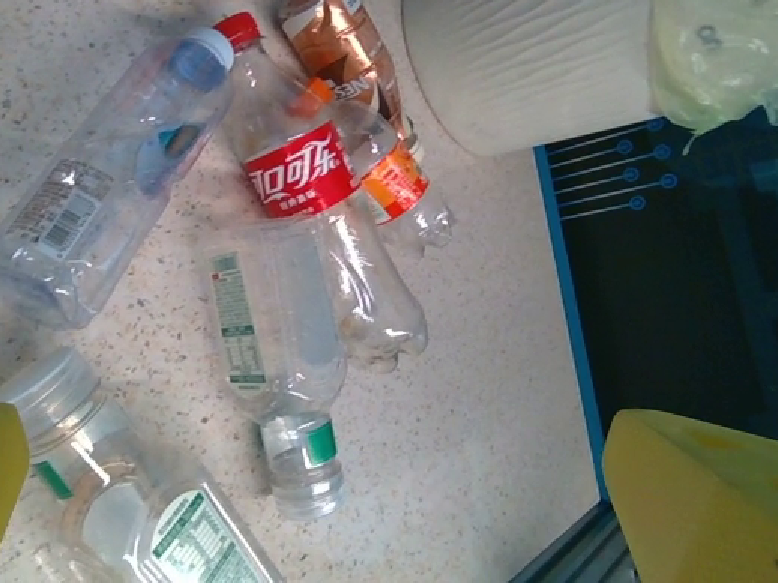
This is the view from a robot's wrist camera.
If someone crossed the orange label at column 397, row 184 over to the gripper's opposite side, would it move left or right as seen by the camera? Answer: left
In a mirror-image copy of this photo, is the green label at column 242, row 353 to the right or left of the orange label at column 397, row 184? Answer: right
